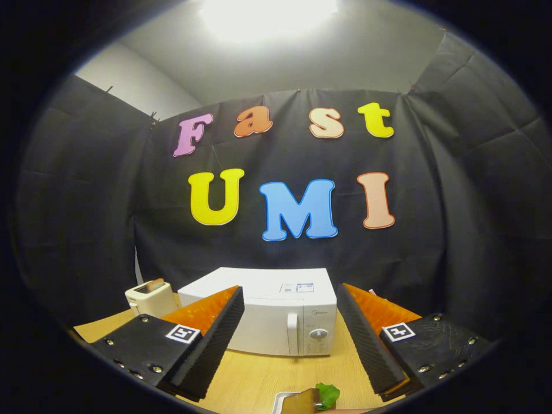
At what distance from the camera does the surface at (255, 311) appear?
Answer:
about 36.2 cm
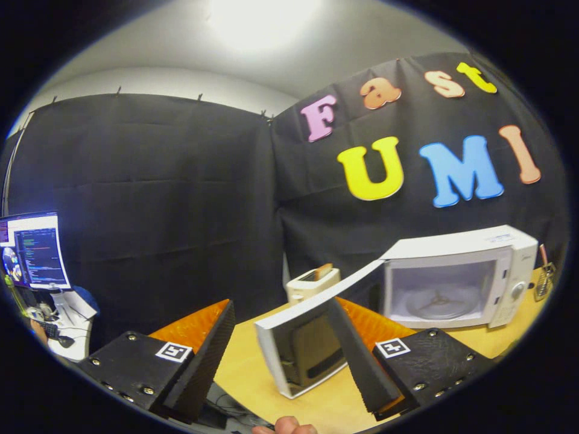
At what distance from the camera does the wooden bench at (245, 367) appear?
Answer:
about 31.8 cm
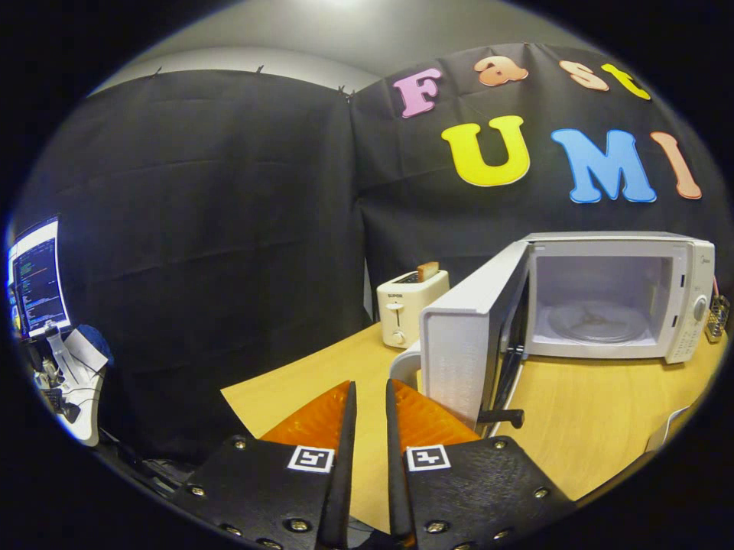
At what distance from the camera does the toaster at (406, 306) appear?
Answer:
about 52.3 cm
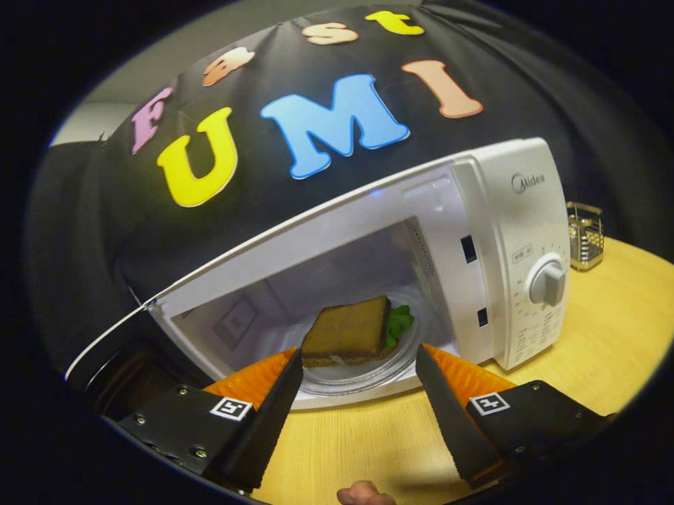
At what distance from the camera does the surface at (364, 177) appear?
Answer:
about 51.8 cm
